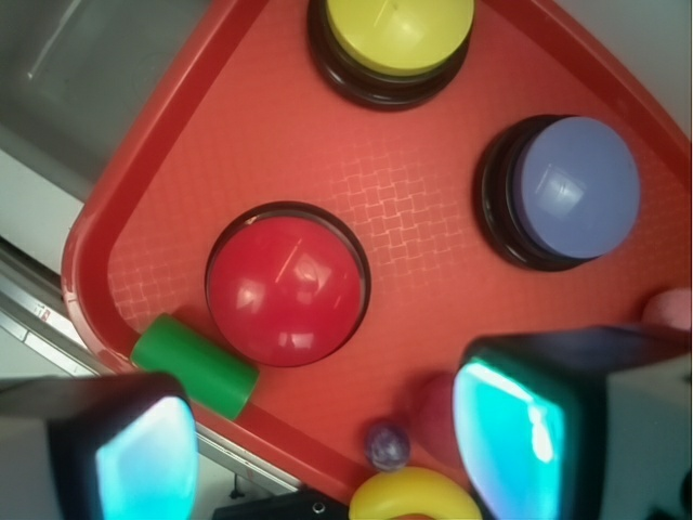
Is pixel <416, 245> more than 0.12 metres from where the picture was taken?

Yes.

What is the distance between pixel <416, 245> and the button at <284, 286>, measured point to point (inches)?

3.2 inches.

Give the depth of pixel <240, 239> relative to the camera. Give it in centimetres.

15.7 centimetres.

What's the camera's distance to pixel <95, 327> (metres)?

0.177 metres.

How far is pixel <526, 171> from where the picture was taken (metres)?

0.164 metres.

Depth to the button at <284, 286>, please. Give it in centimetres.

15.4 centimetres.

